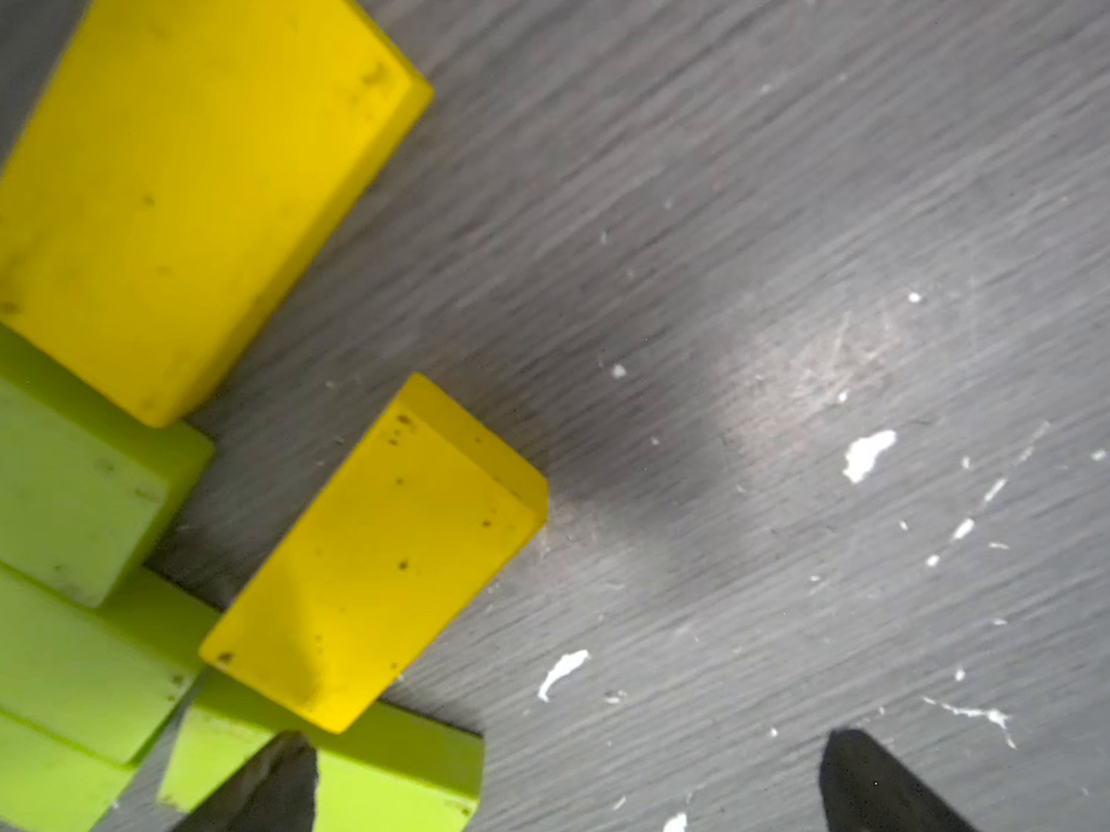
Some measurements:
**What does the yellow block at x=433, y=504 measure across?**
0.029 m

**longest dimension the yellow block at x=433, y=504**
0.061 m

